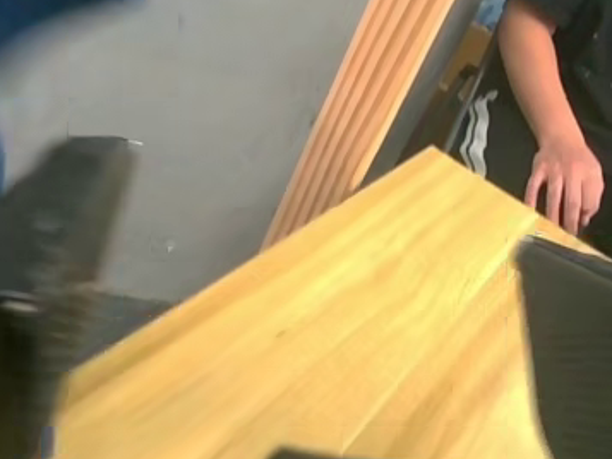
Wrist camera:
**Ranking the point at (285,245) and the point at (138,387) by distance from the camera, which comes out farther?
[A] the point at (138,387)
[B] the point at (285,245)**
B

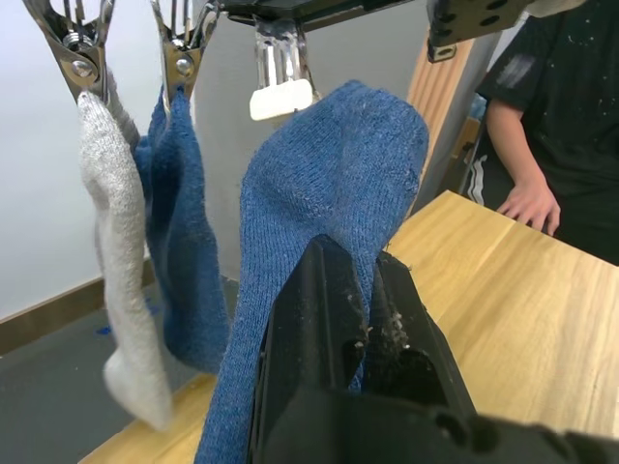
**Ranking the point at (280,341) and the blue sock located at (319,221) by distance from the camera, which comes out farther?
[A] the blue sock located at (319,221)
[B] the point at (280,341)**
A

